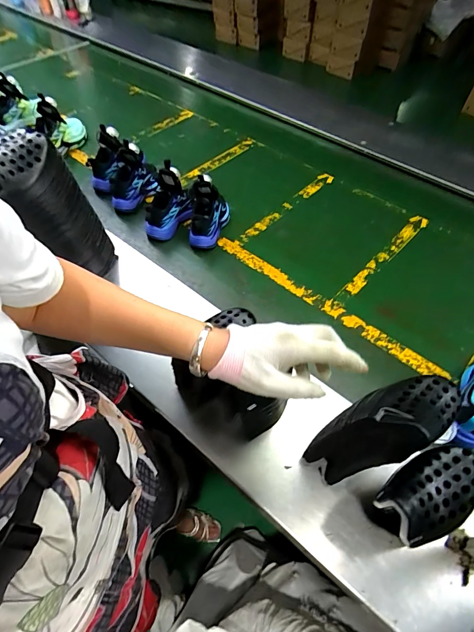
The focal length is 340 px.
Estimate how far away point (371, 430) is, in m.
0.43
